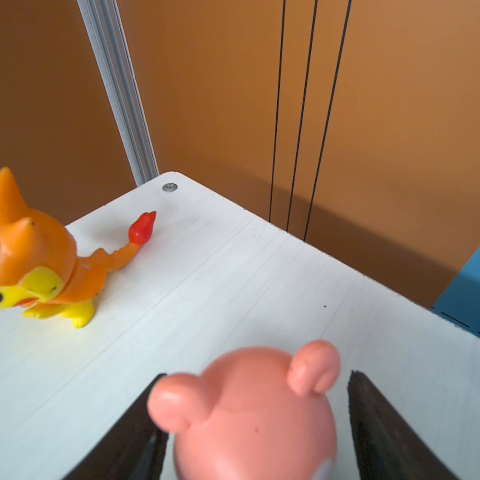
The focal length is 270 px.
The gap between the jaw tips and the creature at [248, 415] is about 3.9 cm.
